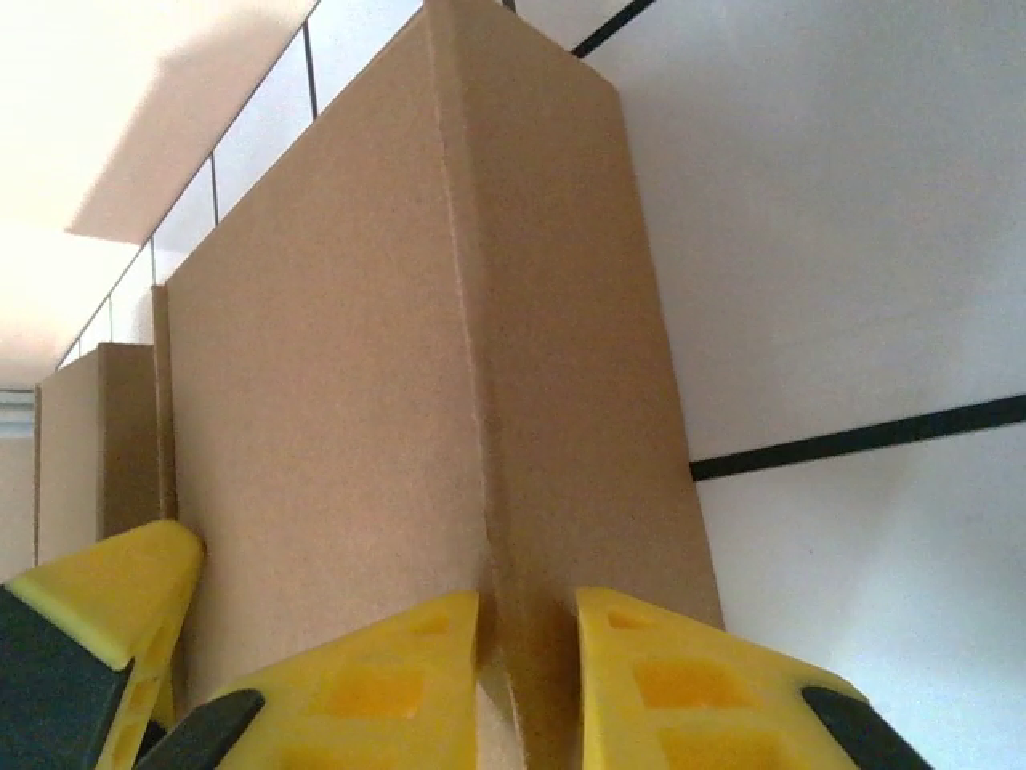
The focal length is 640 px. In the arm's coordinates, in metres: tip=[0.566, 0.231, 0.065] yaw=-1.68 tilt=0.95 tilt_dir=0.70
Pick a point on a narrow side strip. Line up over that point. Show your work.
Narrow side strip: pixel (577, 321)
Going straight down, the gripper lands at: (526, 625)
Offset right in the image ~ 0.001 m
Offset up in the image ~ 0.048 m
Image right, in the arm's axes = (cos(yaw), sin(yaw)) = (cos(-1.68), sin(-1.68)) = (-0.109, -0.994)
Image up, in the arm's axes = (-sin(yaw), cos(yaw)) = (0.994, -0.109)
Move = offset right * image right + offset up * image up = 0.001 * (-0.109, -0.994) + 0.048 * (0.994, -0.109) = (0.048, -0.006) m
Target = tip + move = (0.566, 0.231) + (0.048, -0.006) = (0.614, 0.225) m
Distance to move = sqrt(0.048**2 + (-0.006)**2) = 0.048 m
Lined up before moving (within 0.02 m)? 0.048 >= 0.02, so no
